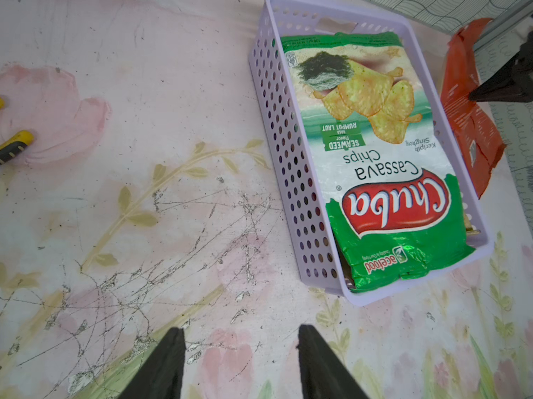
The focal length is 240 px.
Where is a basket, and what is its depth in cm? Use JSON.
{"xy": [289, 16], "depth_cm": 31.2}
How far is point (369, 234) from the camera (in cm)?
24.2
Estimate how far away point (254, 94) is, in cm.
33.9
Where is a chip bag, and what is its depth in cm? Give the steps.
Location: (385, 175)
Opposite edges: (348, 34), (413, 278)
Span in the image = sqrt((413 - 348)^2 + (278 - 34)^2) = 253 px
Physical span ≈ 28.1 cm
Distance = focal length * physical span / span in the image = 240 * 28.1 / 253 = 26.7 cm
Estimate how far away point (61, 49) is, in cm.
26.4
